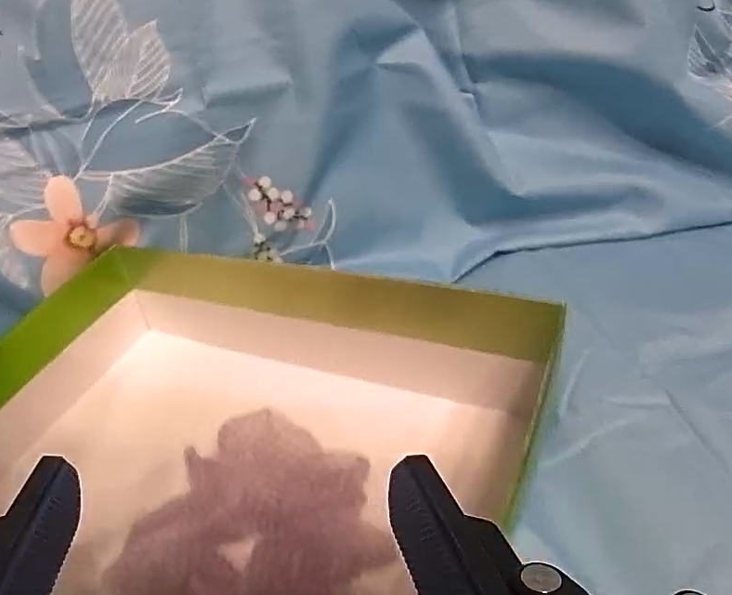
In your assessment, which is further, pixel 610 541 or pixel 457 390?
pixel 457 390

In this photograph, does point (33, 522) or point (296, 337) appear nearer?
point (33, 522)

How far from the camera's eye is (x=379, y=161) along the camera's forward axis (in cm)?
39.3

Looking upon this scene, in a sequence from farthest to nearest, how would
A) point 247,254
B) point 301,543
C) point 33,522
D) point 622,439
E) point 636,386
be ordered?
point 247,254
point 636,386
point 622,439
point 301,543
point 33,522

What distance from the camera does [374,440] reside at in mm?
277

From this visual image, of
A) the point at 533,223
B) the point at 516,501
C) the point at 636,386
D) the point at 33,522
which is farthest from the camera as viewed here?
the point at 533,223

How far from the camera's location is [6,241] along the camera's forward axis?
12.28 inches

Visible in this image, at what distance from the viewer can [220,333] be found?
13.28 inches

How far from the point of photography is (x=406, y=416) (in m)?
0.287

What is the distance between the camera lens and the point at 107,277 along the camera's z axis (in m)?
0.333

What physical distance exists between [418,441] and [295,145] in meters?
0.195

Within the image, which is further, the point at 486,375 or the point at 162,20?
the point at 162,20

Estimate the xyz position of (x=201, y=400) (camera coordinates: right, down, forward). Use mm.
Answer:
(-93, 59, 313)

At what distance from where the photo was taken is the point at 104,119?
1.024 ft

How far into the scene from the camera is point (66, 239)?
31.9 cm

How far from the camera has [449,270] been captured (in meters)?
0.423

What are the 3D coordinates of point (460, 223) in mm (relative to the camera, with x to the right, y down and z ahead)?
(72, -55, 426)

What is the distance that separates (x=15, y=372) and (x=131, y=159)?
145 mm

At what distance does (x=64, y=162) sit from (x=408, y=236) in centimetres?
24.4

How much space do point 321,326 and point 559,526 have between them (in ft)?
0.510

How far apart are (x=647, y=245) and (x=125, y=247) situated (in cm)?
37.1

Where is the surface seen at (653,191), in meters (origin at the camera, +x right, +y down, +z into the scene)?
(0.227, -0.080, 0.402)

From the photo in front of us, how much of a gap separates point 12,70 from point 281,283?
0.748ft
